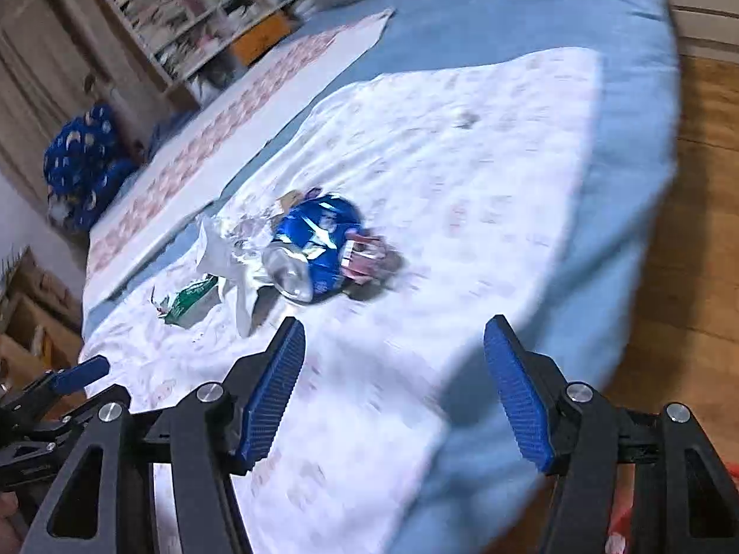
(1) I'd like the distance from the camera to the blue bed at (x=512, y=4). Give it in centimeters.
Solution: 67.1 cm.
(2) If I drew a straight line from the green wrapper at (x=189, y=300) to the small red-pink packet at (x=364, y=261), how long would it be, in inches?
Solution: 9.7 in.
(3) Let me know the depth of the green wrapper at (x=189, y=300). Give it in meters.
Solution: 0.382 m.
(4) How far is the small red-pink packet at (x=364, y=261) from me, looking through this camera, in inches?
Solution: 11.5 in.
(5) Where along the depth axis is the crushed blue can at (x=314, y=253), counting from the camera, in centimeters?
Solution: 30.7 cm.
